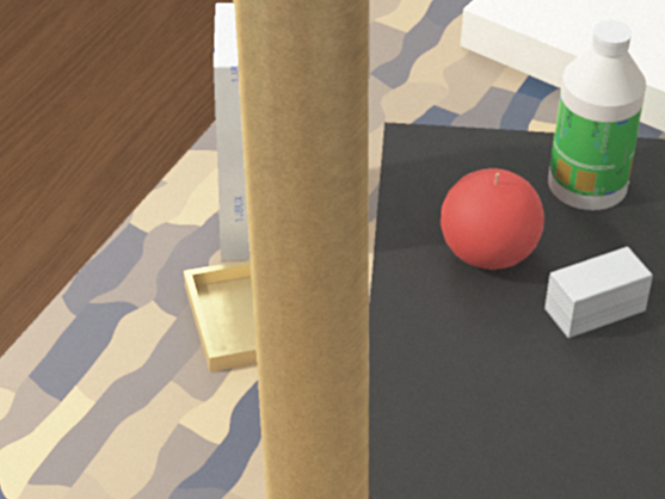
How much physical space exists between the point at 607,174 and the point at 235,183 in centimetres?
31.4

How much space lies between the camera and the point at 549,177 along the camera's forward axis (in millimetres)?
1473

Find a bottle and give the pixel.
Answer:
(597, 121)

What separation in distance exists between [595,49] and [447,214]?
0.175 m

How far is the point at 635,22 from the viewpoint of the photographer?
1578 millimetres

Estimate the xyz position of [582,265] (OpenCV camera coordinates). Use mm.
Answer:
(194, 13, 1349)

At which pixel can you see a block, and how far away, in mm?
(598, 291), 1328 mm

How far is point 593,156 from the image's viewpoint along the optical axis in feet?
4.647

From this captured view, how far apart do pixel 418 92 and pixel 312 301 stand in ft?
2.663

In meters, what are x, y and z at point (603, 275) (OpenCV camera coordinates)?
(0.210, 0.020, 1.342)

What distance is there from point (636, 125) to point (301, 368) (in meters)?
0.677

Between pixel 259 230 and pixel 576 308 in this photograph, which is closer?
pixel 259 230

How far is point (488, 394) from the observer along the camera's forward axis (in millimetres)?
1305

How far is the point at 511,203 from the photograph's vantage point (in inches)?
53.32

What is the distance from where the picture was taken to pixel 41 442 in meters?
1.262

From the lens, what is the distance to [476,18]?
158.6 cm

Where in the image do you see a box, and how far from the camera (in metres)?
[567,8], 1.590 metres

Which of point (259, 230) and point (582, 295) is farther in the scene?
point (582, 295)

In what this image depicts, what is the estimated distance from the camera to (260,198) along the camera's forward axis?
2.449 feet
